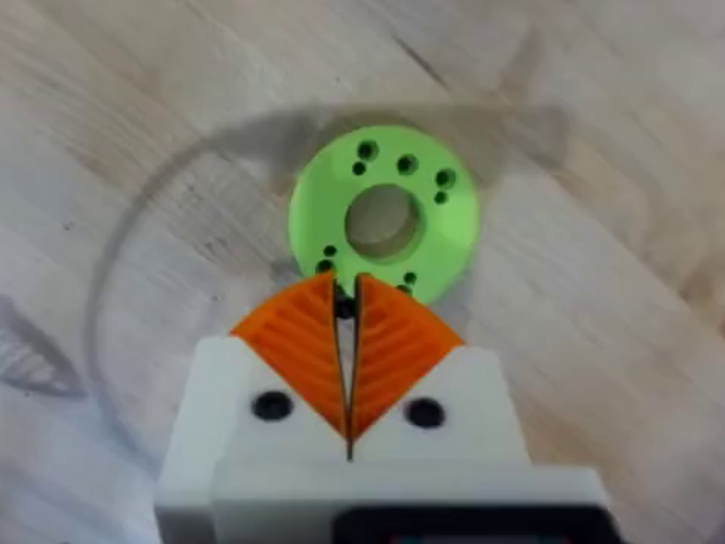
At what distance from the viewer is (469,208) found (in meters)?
0.260

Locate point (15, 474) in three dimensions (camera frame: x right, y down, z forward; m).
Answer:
(-0.180, 0.106, 0.282)

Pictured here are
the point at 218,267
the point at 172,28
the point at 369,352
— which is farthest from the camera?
the point at 218,267

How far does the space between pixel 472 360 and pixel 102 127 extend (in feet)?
0.641

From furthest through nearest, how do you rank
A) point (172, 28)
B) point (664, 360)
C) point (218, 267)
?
point (664, 360) → point (218, 267) → point (172, 28)

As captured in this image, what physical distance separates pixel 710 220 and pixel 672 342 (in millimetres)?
68

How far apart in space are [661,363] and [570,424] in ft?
0.196

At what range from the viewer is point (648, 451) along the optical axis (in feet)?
1.075

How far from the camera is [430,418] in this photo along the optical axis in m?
0.146

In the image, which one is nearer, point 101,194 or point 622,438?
point 101,194

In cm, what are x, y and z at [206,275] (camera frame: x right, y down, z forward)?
(-7.7, 0.1, 27.1)

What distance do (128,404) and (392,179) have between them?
0.575 ft

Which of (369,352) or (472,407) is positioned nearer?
(472,407)

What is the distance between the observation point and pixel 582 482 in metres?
0.113

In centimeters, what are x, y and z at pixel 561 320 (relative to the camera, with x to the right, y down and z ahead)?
(10.5, 2.6, 30.1)

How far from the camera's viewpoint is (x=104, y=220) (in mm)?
258

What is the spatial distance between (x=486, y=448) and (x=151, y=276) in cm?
19.2

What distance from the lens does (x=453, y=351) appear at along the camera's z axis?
0.558 ft

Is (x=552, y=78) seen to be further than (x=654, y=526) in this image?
No

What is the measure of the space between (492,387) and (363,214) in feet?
0.438

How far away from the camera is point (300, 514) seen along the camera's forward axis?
10.8 centimetres

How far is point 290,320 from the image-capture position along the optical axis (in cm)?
17.2

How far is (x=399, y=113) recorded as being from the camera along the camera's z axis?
0.265 metres
